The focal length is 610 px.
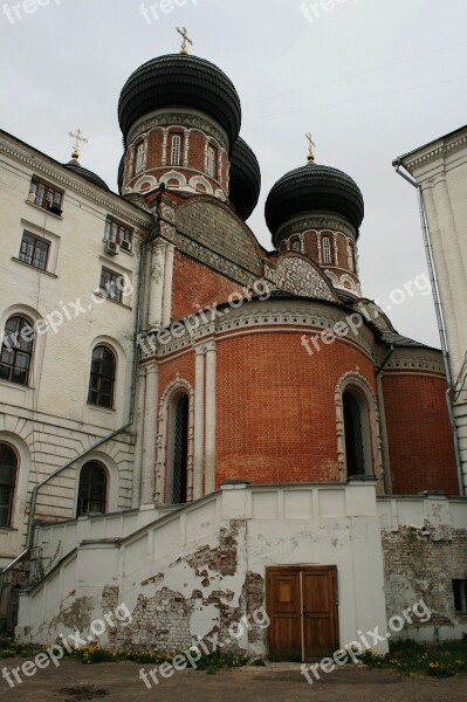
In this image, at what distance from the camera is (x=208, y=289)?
65.7 feet

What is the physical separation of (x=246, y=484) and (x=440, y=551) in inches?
144

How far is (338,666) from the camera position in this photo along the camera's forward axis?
27.9 ft

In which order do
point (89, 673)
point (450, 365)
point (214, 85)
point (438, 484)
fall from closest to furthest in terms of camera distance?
point (89, 673)
point (450, 365)
point (438, 484)
point (214, 85)

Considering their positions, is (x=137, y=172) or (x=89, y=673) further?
(x=137, y=172)

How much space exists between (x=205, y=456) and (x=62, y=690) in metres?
7.69

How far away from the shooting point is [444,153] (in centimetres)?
1582

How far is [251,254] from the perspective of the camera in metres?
22.2

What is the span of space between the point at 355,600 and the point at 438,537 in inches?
92.6

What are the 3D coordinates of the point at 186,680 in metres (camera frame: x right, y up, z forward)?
(-0.59, -4.18, 7.68)

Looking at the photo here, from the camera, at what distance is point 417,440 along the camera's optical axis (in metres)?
17.2

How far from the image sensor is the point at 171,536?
10.3 m

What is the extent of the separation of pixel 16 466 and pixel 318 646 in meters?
8.63

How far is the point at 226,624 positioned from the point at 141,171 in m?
20.2

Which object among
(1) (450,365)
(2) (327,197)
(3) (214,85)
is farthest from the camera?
(2) (327,197)

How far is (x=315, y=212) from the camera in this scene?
31.7m

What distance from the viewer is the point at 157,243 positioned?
18938 mm

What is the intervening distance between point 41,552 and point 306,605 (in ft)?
23.5

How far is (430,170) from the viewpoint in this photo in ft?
52.6

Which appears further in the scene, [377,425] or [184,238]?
[184,238]

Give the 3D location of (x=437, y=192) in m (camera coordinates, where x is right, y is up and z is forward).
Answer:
(5.30, 4.13, 15.76)

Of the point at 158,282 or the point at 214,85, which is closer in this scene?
the point at 158,282

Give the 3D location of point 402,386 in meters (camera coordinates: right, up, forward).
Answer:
(5.00, -1.06, 17.94)
